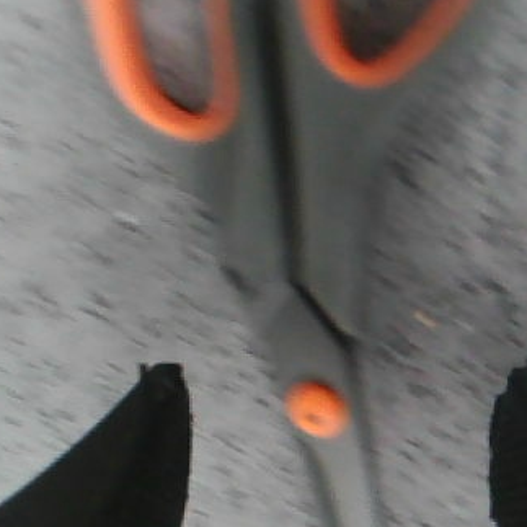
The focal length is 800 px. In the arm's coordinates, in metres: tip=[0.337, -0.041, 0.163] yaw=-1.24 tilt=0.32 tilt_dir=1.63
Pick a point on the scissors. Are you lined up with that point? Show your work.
Scissors: at (284, 146)
Spot straight below the gripper: (407, 311)
Offset right in the image ≈ -0.024 m
Offset up in the image ≈ 0.032 m
Image right, in the arm's axes = (cos(yaw), sin(yaw)) = (cos(-1.24), sin(-1.24)) = (0.325, -0.946)
Image up, in the arm's axes = (-sin(yaw), cos(yaw)) = (0.946, 0.325)
Move = offset right × image right + offset up × image up = -0.024 × (0.325, -0.946) + 0.032 × (0.946, 0.325) = (0.022, 0.033) m
Goal = tip + move = (0.337, -0.041) + (0.022, 0.033) = (0.359, -0.008) m
Length of the move = √(0.022² + 0.033²) = 0.040 m
Lined up (within 0.02 m)? 0.040 ≥ 0.02, so no
